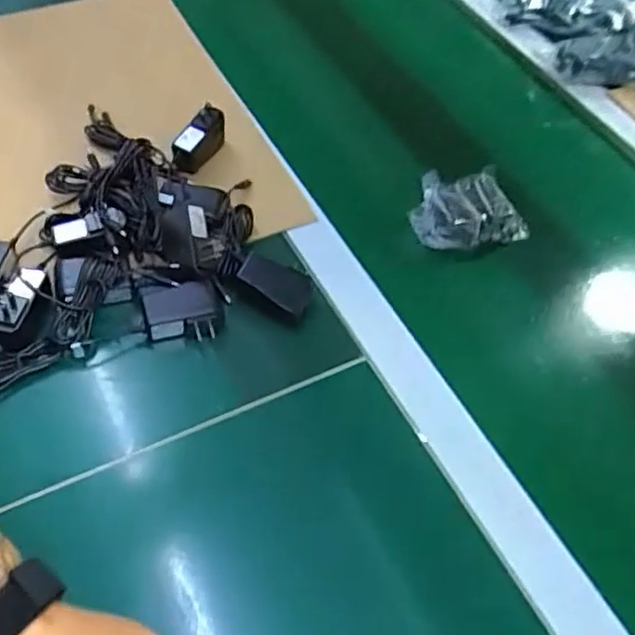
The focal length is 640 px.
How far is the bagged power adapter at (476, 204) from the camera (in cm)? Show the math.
Endpoints: (409, 223), (527, 223)
Physical span ≈ 12.5 cm
Span in the image = 527 - 409 = 118 px
Distance from the camera = focal length * physical span / span in the image = 640 * 12.5 / 118 = 67.8 cm
